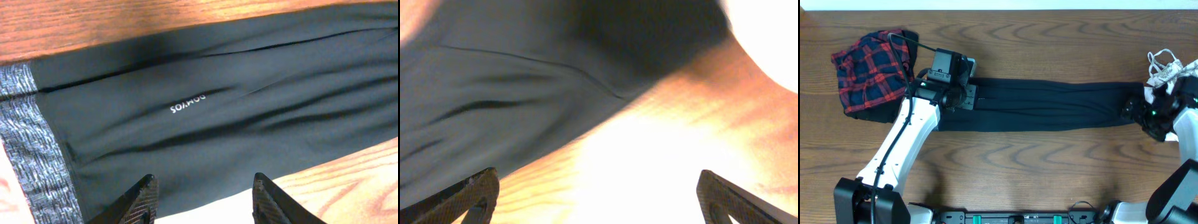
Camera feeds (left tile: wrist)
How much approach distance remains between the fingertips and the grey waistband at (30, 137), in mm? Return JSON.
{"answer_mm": 86}
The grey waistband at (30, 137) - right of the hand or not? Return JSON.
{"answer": false}
